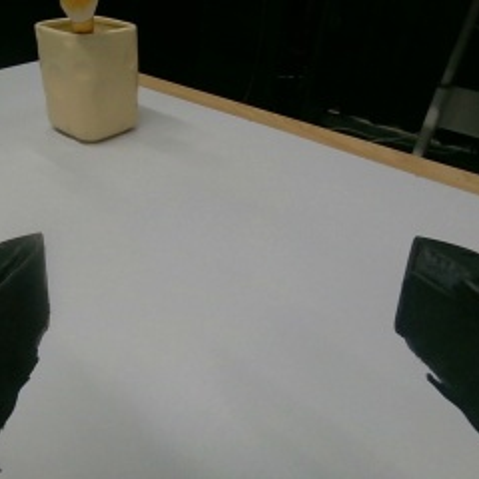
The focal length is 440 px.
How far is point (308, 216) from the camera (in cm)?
36.5
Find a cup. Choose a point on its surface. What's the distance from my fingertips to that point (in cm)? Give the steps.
Where the fingertips would meet: pixel (213, 264), depth ≈ 11.2 cm
Cup: pixel (88, 76), depth ≈ 42.0 cm
Ahead = object depth - fingertip depth = 42.0 - 11.2 = 30.8 cm
Right of the fingertips ≈ -9.6 cm
Down from the fingertips ≈ -16.4 cm
Straight-line distance = √(ahead² + right² + down²) = √(30.8² + (-9.6)² + (-16.4)²) = 36.2 cm
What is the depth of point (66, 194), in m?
0.38
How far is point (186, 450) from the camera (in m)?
0.20
